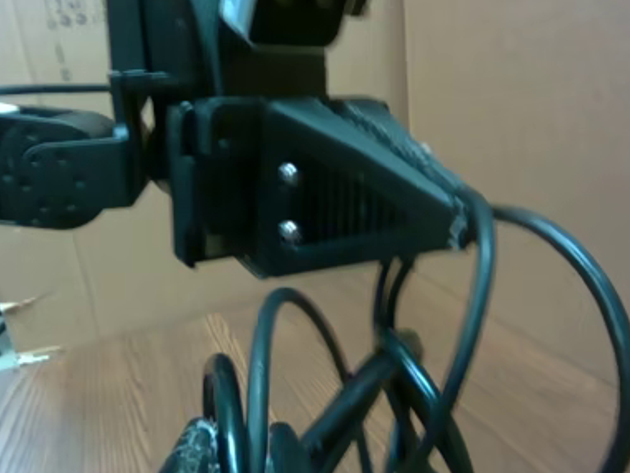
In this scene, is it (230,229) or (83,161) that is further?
(83,161)

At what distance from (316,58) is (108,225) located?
779mm

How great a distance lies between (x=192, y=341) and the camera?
0.900 meters

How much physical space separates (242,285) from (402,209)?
87.9cm

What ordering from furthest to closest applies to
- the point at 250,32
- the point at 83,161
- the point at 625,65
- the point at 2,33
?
the point at 2,33 > the point at 625,65 > the point at 83,161 > the point at 250,32

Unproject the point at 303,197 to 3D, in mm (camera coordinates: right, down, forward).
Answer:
(-5, -14, 197)

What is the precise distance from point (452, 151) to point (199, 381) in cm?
53.1

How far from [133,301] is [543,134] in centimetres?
70.7

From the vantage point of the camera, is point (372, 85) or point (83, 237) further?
point (372, 85)

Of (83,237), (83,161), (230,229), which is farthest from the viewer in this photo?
(83,237)

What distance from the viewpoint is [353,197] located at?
186 millimetres

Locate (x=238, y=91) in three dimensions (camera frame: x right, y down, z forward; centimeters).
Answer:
(-3.0, -5.5, 20.5)

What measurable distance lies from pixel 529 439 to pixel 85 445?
0.535m

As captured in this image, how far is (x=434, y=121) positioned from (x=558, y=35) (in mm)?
281

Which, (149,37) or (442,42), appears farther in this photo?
(442,42)

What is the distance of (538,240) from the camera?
73.6cm

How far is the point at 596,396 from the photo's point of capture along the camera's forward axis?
66.0 cm

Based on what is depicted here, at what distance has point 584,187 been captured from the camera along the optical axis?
0.652m

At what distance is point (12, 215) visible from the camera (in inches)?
10.26

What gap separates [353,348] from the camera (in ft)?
2.710

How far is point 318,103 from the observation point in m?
0.206

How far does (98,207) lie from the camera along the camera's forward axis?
0.263 meters

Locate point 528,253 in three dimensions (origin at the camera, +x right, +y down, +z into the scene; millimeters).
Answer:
(285, 24, 762)
